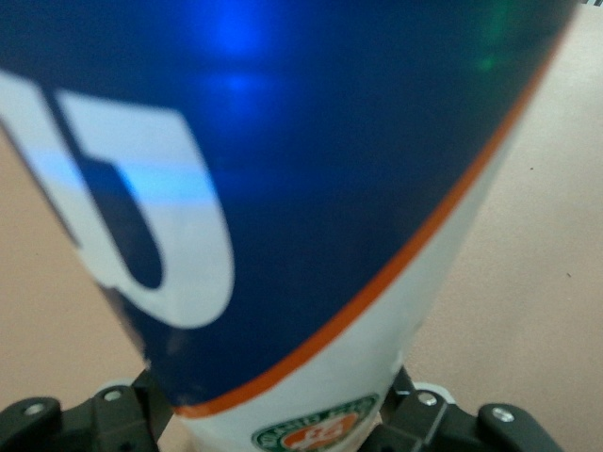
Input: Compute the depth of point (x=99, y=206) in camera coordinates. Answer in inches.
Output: Somewhere near 3.3 in.
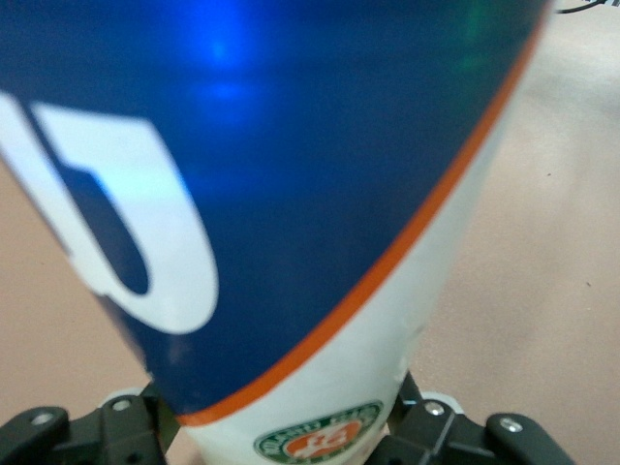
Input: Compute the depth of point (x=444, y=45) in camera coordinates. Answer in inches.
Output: Somewhere near 3.9 in.
